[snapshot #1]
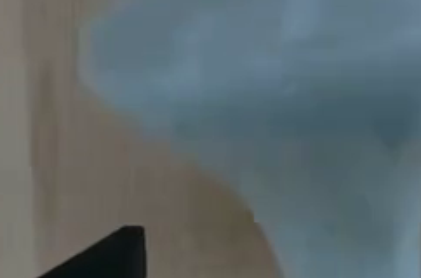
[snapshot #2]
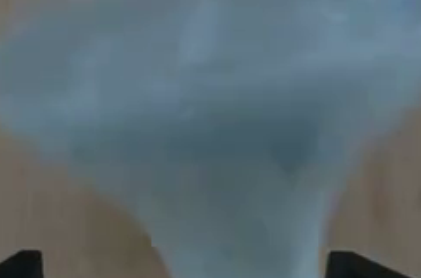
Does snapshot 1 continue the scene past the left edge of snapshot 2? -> yes
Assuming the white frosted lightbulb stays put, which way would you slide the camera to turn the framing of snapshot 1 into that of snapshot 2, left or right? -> right
